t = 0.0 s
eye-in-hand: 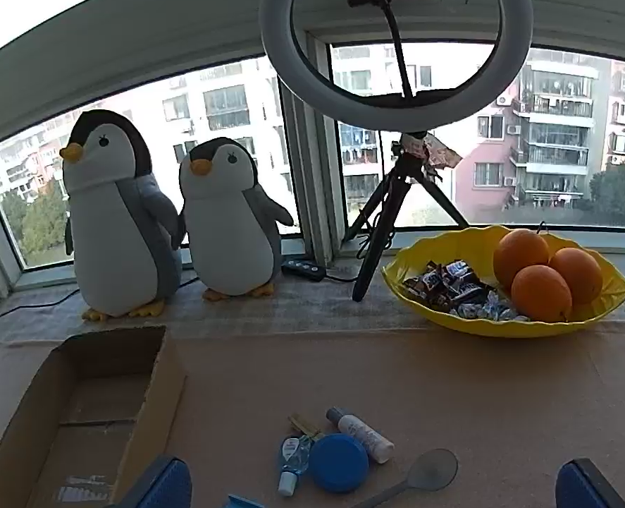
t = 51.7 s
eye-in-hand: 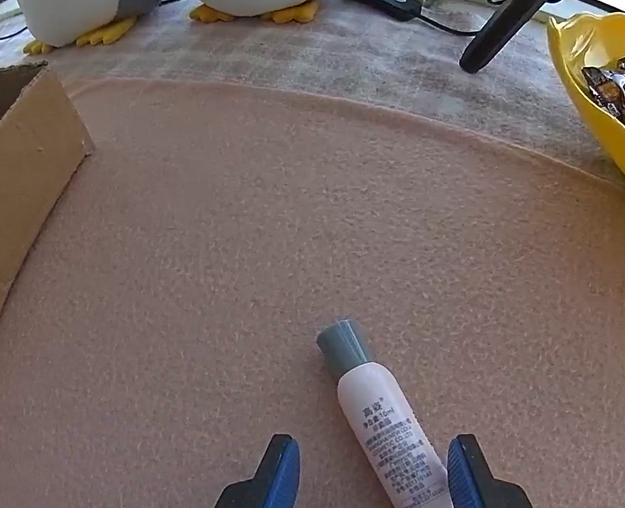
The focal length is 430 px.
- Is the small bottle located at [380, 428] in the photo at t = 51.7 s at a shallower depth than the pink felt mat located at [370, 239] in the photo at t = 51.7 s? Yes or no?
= yes
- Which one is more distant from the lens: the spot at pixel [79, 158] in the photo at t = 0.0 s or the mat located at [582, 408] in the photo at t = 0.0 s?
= spot at pixel [79, 158] in the photo at t = 0.0 s
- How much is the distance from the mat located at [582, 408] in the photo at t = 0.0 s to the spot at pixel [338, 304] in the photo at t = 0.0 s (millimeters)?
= 317
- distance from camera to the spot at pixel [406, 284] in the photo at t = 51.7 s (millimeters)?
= 164
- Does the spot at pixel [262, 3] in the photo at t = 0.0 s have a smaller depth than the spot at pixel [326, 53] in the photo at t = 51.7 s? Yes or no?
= no
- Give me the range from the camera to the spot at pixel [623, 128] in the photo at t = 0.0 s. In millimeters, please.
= 520
